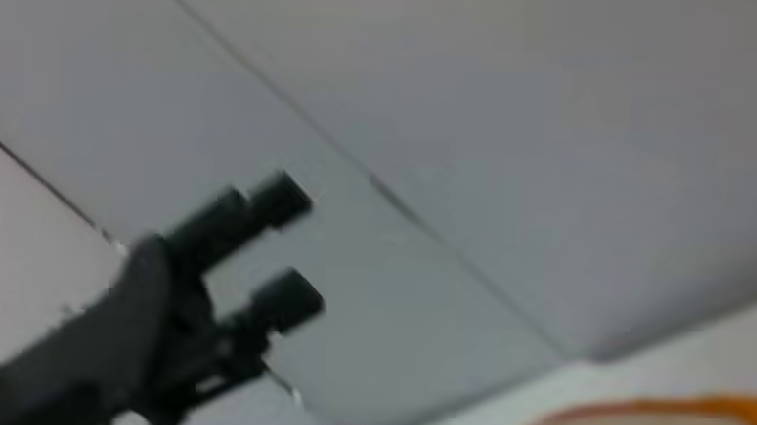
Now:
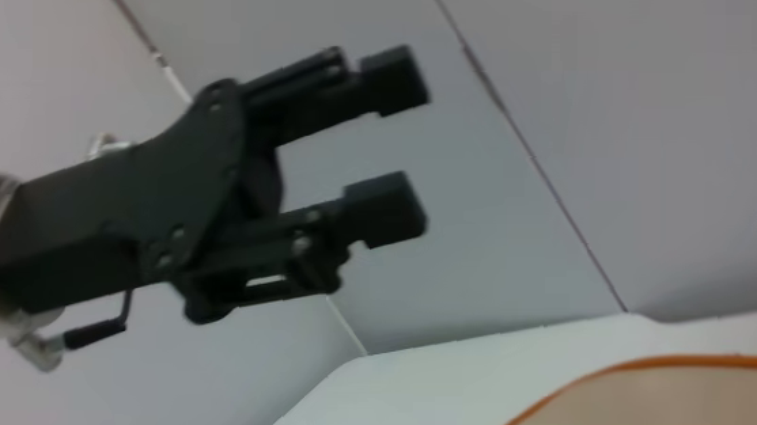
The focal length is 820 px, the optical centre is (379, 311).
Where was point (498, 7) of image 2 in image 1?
[384, 136]
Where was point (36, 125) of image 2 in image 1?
[10, 325]
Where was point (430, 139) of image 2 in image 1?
[361, 252]
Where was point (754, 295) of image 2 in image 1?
[666, 322]
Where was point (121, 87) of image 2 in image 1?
[80, 270]
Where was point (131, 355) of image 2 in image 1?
out of view
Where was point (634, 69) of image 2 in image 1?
[508, 162]
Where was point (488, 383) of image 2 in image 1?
out of view
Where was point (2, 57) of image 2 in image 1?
out of view
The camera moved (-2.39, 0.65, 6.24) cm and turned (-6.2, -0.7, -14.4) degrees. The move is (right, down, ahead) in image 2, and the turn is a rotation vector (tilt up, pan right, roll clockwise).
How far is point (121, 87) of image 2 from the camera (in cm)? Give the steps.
Match in image 1: (80, 270)
Lens distortion: small
With the camera's turn undone = (80, 270) rotated by (6.2, 0.7, 14.4) degrees = (117, 108)
Shift in y = 108 − 87 = 21 px
Pixels from centre = 108 − 311 = -203 px
Depth = (focal length × move down − pixels from centre × move ahead) ÷ shift = (820 × 0.65 − (-203) × 6.24) ÷ 21 = (533 − (-1266.72)) ÷ 21 = 1799.72 ÷ 21 = 85.7 cm
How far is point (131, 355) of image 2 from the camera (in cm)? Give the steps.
Match in image 1: out of view, so can't triangulate
Depth ≈ 82.7 cm
